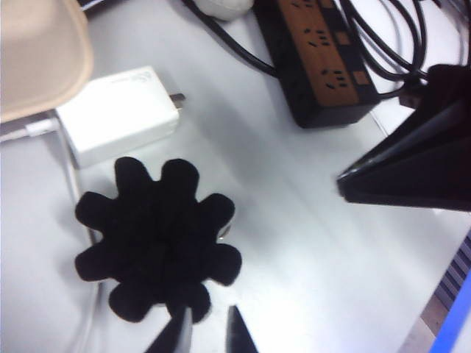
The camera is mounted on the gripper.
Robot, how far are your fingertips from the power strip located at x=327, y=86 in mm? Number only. 223
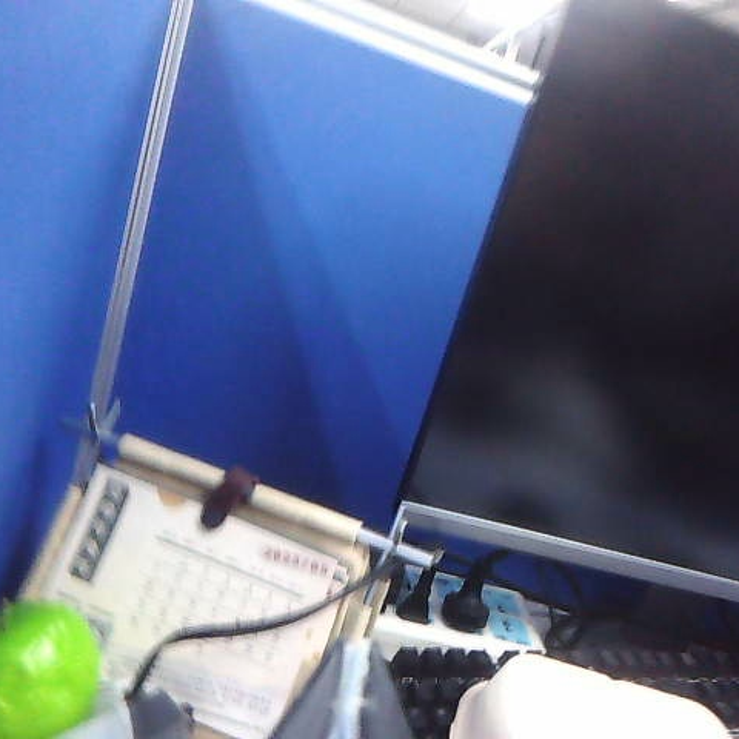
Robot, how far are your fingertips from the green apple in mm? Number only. 328
